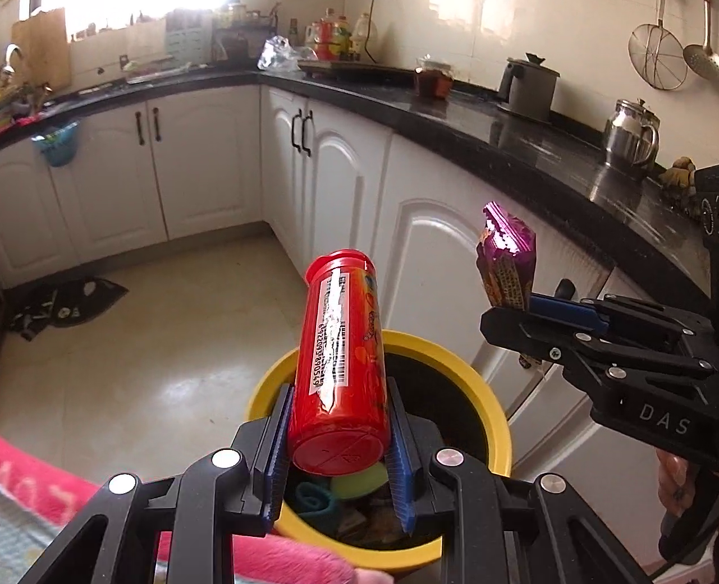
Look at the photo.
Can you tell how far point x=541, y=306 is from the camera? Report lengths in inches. About 6.2 in.
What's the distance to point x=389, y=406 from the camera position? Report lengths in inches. I'd say 3.9 in.
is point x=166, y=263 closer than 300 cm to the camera yes
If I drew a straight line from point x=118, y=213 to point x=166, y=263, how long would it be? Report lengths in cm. roughly 31.1 cm
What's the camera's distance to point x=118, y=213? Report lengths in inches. Roughly 41.7 in from the viewpoint.
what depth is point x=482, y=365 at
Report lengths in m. Depth: 0.454 m.
